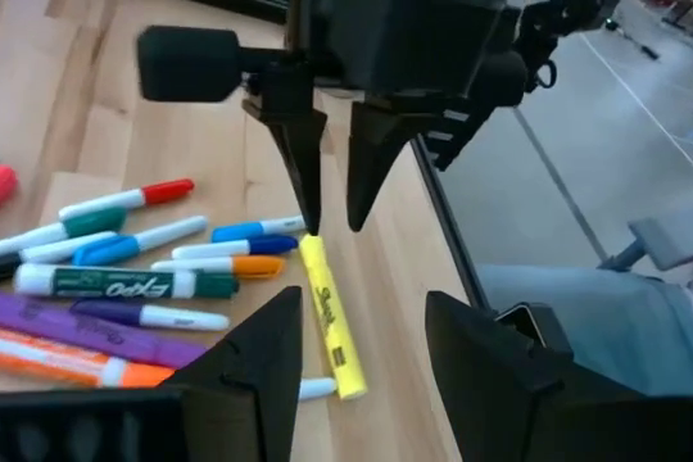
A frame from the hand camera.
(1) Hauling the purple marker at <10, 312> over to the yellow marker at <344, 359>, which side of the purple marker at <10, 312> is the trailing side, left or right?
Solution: left
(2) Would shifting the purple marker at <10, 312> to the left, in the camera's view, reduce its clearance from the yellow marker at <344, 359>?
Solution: no
